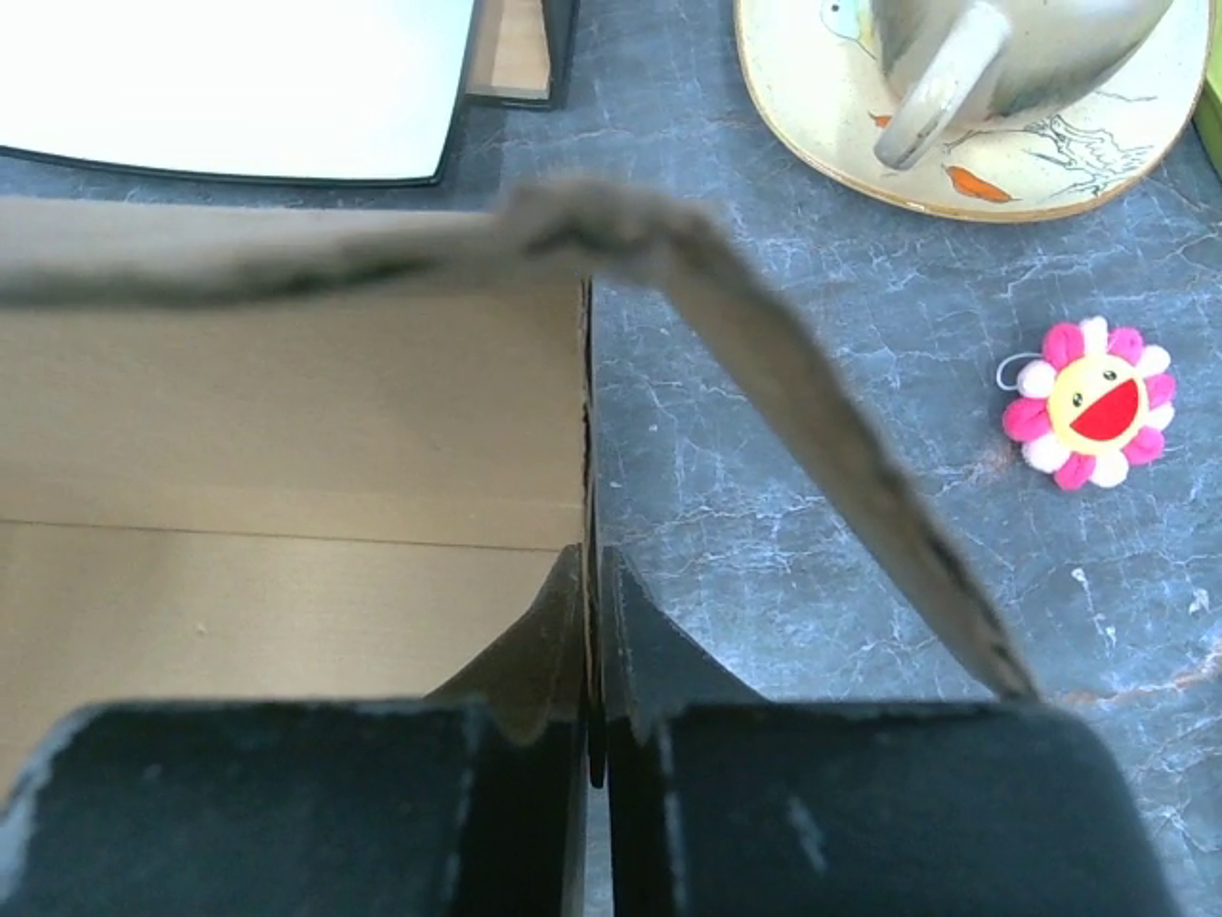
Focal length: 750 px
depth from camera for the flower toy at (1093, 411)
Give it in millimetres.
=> That's 290 millimetres.
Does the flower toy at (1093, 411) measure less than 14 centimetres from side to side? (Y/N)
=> Y
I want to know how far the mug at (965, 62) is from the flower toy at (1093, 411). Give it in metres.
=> approx 0.141 metres
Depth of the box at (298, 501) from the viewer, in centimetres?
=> That's 26.2 centimetres.
